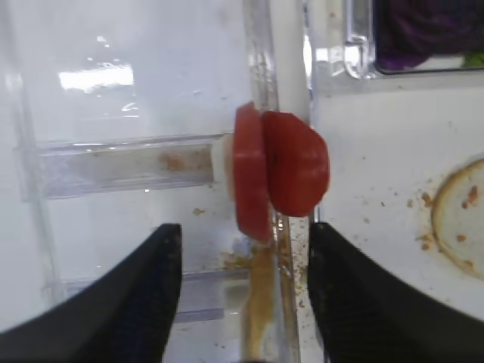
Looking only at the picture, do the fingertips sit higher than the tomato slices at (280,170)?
No.
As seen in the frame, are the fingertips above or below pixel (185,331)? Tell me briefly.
In the frame, the fingertips are above pixel (185,331).
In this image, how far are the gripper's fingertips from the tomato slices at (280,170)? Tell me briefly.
Distance from the claw tips to the tomato slices at (280,170) is estimated at 8.7 centimeters.
